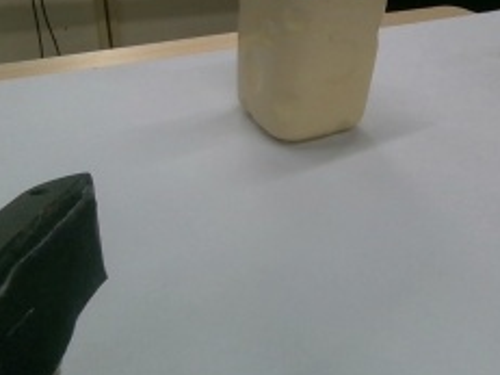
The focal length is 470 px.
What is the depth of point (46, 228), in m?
0.07
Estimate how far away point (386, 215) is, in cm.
27.9
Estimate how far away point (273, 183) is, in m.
0.30
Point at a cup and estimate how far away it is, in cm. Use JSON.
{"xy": [308, 48], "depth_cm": 29.4}
